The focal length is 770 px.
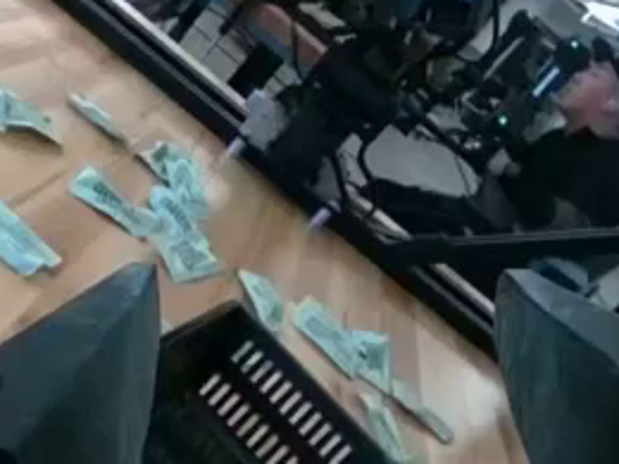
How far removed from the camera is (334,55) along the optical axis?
2.357ft

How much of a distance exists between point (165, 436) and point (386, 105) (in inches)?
17.35

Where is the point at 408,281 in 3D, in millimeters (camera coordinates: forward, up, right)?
(799, -49, 99)

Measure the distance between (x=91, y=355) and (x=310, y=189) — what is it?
0.683 meters

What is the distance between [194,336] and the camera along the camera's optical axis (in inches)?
14.01

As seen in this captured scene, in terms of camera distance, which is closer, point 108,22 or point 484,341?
point 108,22

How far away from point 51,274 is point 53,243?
0.090ft

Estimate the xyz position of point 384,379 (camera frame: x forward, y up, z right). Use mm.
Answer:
(572, -106, 53)

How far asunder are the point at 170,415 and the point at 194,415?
0.048ft

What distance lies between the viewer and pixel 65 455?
2.99 inches

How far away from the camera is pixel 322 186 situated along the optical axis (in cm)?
77.6

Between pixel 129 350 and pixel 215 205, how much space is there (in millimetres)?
523

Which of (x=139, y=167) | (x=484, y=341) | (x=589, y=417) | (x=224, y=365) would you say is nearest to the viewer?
(x=589, y=417)

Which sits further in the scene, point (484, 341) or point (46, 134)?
point (484, 341)

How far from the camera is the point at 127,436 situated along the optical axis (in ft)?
0.315

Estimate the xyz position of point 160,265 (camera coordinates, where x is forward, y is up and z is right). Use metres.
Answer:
(0.479, -0.020, -0.093)

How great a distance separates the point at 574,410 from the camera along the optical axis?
92mm

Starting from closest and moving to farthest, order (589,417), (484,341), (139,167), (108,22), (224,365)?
(589,417)
(224,365)
(139,167)
(108,22)
(484,341)

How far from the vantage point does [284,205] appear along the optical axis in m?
0.728

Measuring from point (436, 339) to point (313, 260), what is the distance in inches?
5.79

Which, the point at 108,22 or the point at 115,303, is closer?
the point at 115,303

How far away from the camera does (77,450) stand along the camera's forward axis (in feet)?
0.259

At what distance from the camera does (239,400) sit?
0.400 meters
